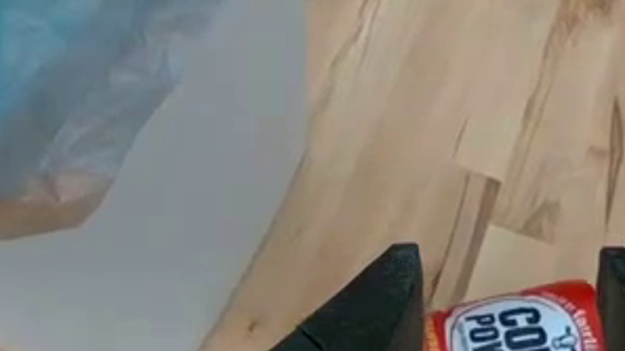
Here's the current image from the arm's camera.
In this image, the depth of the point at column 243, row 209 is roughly thirty-five centimetres.
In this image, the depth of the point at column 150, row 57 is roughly seventeen centimetres.
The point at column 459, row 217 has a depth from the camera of forty-one centimetres.
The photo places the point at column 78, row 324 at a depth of twenty-seven centimetres.
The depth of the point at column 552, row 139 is forty-three centimetres.
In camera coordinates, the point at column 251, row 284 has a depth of forty centimetres.
